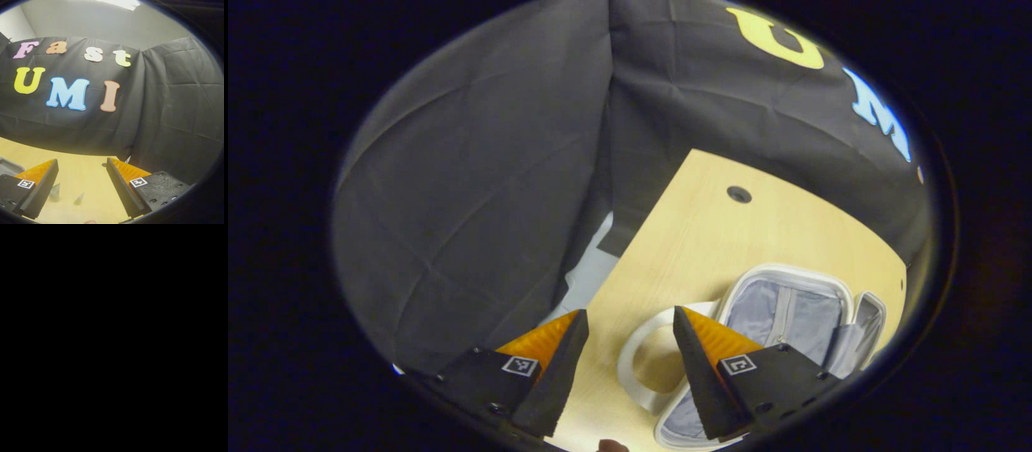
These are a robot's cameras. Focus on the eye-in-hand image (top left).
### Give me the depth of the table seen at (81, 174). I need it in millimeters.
440 millimeters

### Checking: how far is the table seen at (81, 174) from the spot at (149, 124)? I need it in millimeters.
673 millimeters

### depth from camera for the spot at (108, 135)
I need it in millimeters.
856 millimeters

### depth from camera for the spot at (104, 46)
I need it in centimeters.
80.3 centimeters

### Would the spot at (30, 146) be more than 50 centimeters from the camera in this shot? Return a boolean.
True

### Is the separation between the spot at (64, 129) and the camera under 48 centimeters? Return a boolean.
False

